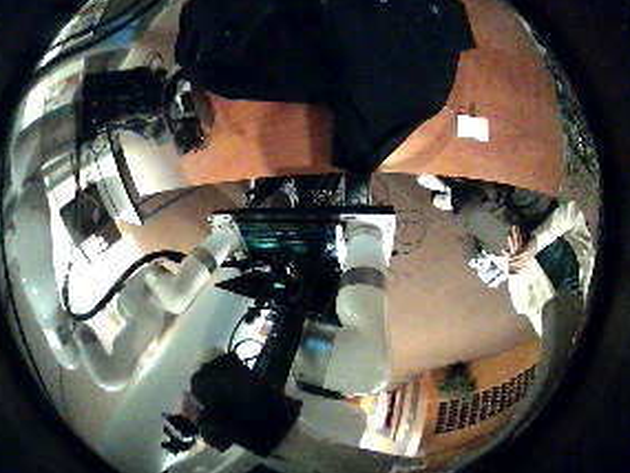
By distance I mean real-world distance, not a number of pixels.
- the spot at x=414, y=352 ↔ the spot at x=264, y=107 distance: 347.7 cm.
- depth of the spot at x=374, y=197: 105.7 cm.
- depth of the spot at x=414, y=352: 225.7 cm.
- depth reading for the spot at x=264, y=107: 24.1 cm.
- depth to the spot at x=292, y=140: 27.1 cm.
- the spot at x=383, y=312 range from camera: 24.8 cm.
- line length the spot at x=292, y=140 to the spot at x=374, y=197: 90.2 cm.
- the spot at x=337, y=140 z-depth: 24.5 cm.
